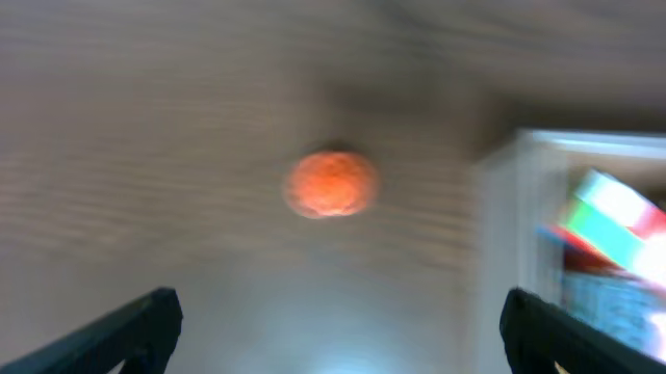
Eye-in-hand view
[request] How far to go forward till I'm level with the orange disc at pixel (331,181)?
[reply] 6.9 in
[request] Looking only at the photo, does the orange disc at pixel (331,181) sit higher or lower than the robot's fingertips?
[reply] higher
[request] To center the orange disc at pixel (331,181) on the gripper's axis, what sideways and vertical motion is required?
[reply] 0.1 in left, 1.7 in down
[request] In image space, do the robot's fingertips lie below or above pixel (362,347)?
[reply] above
